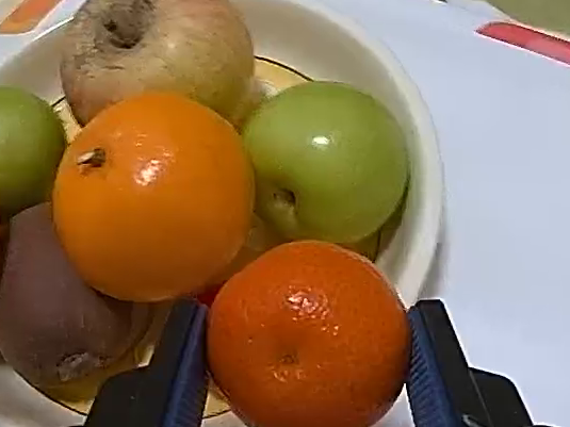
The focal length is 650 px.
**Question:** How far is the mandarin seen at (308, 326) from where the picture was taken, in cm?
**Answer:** 10.2 cm

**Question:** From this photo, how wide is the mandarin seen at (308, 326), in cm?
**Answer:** 3.4 cm

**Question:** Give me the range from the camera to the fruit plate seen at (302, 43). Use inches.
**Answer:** 10.2 in

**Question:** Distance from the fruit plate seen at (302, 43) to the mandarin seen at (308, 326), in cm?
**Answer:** 17.3 cm

